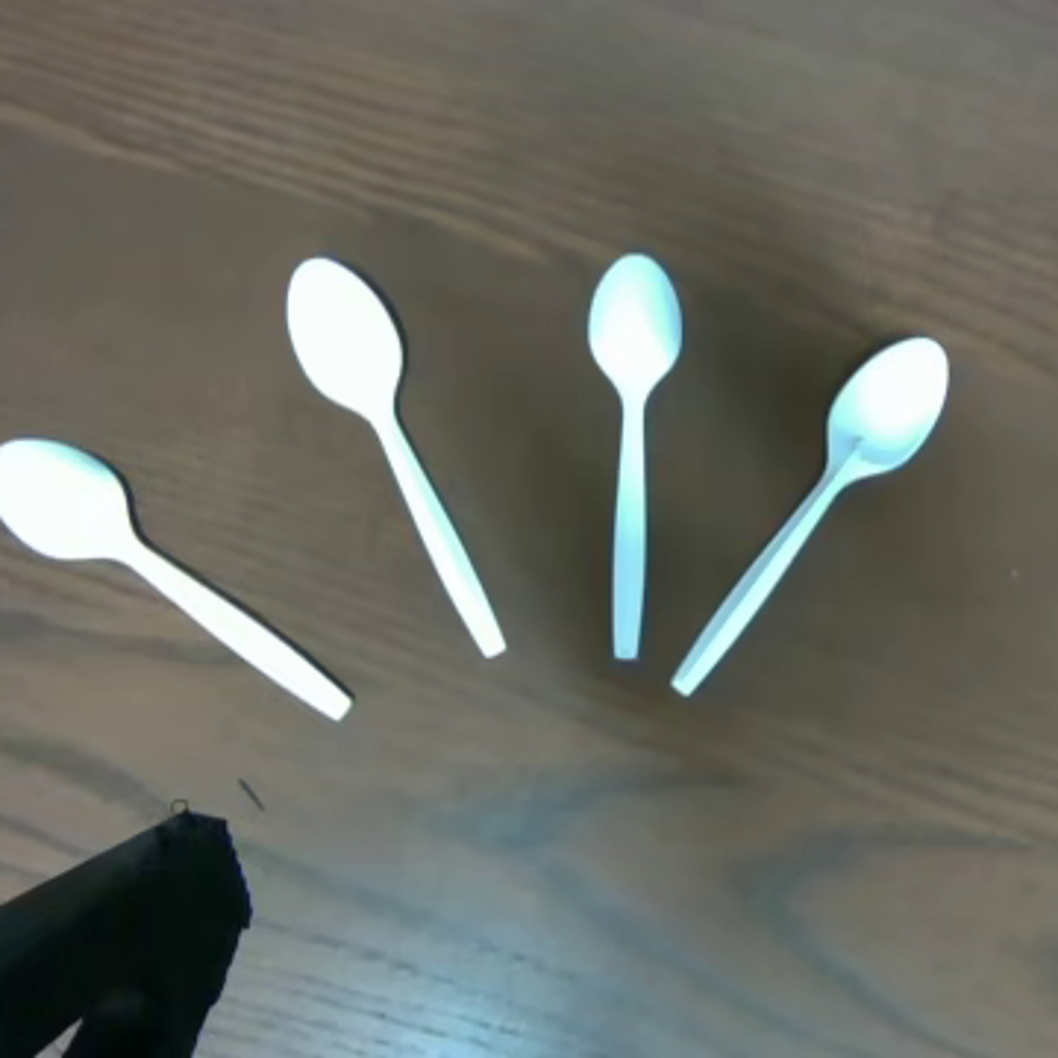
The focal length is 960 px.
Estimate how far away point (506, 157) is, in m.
0.407
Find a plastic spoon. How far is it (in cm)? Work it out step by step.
Position in the image: (345, 333)
Edges: (306, 261), (501, 650)
Apparent size = √((501 - 306)² + (650 - 261)²) = 435 px
Physical size ≈ 17.0 cm
Distance from the camera = focal length × physical size / apparent size = 960 × 17.0 / 435 = 37.5 cm
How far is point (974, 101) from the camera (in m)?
0.432
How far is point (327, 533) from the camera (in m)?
0.355
